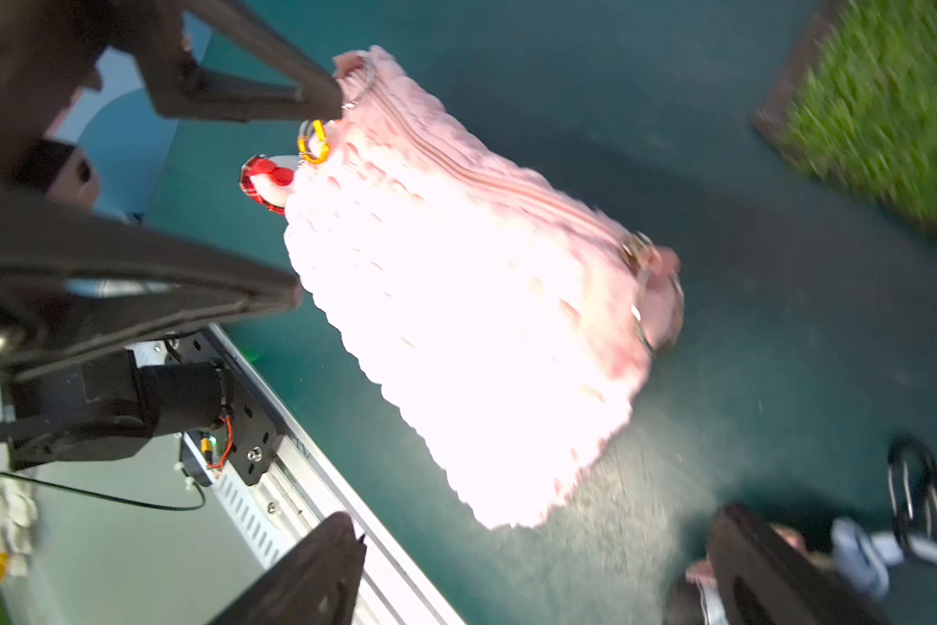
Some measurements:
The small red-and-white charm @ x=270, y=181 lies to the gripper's left.
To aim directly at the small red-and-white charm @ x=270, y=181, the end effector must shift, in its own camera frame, up.
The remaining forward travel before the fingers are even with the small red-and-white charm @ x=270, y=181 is 0.242 metres.
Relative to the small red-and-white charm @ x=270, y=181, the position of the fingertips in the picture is lower.
